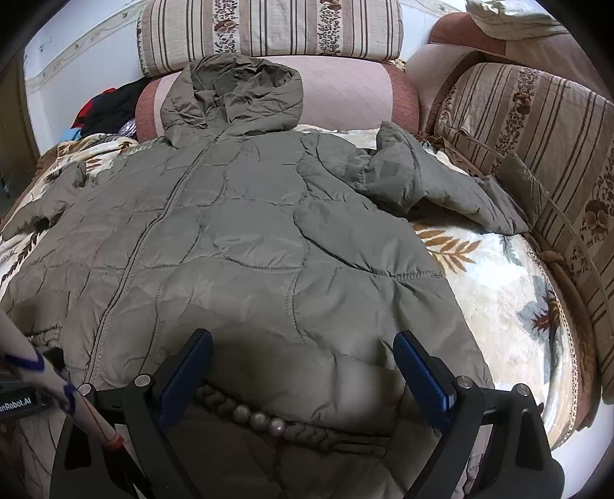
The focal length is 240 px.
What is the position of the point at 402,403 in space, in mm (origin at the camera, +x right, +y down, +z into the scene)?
(52, 73, 101)

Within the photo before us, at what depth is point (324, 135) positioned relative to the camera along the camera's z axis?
354 millimetres

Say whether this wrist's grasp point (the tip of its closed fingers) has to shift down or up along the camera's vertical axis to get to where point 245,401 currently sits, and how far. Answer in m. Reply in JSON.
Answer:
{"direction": "down", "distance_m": 0.032}

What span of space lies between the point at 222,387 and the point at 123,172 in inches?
15.62

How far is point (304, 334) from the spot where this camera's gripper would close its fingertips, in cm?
0.5

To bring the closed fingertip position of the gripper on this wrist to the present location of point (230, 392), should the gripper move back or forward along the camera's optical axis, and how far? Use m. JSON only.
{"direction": "back", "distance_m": 0.026}

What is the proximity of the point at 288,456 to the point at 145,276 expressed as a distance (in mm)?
161

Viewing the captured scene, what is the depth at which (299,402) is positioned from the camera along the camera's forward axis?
0.341 ft

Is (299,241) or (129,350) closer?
(129,350)

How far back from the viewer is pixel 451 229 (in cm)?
26.0

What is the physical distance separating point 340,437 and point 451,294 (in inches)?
4.41

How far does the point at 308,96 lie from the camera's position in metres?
0.463

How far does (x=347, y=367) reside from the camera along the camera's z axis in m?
0.116

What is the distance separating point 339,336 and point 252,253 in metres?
0.090

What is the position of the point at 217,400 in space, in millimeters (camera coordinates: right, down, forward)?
(-44, 69, 100)

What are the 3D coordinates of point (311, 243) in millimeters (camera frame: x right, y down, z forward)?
(7, -16, 188)

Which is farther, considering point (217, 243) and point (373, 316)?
point (217, 243)

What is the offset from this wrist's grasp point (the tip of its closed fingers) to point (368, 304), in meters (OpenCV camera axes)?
(0.040, -0.011, 0.015)

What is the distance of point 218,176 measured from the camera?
27.6 cm

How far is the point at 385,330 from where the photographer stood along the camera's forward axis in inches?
5.18

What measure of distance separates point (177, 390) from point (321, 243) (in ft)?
0.480

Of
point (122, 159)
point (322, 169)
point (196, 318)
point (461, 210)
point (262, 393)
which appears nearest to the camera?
point (262, 393)

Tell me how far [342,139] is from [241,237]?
27.8cm

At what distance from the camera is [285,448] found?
92mm

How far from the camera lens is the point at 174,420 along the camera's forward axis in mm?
60

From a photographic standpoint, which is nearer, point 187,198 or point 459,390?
point 459,390

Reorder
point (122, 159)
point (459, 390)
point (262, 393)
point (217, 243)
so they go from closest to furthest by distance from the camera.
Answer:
1. point (459, 390)
2. point (262, 393)
3. point (217, 243)
4. point (122, 159)
